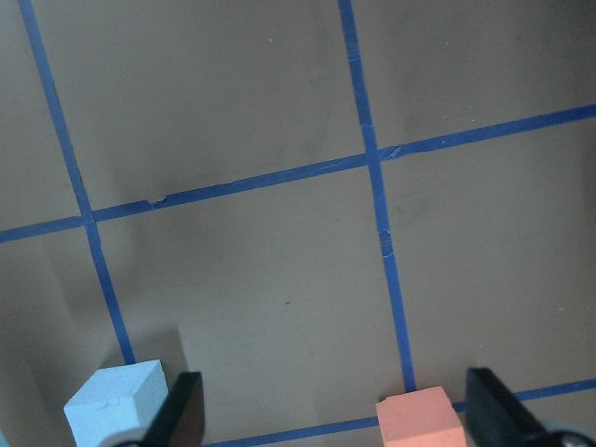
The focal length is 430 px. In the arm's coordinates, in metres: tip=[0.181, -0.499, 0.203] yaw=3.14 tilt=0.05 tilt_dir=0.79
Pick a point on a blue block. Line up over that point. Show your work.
Blue block: at (121, 398)
Going straight down, the gripper lands at: (322, 254)
Offset right in the image: about -0.161 m
Offset up in the image: about -0.100 m
Image right, in the arm's axes = (cos(yaw), sin(yaw)) = (cos(3.14), sin(3.14)) = (-1.000, 0.002)
Image up, in the arm's axes = (-sin(yaw), cos(yaw)) = (-0.002, -1.000)
Move = offset right * image right + offset up * image up = -0.161 * (-1.000, 0.002) + (-0.100) * (-0.002, -1.000) = (0.161, 0.100) m
New position = tip + move = (0.181, -0.499) + (0.161, 0.100) = (0.342, -0.399) m
Length of the move = sqrt(0.161^2 + 0.100^2) = 0.190 m
Lined up already (within 0.02 m)? 0.190 >= 0.02, so no
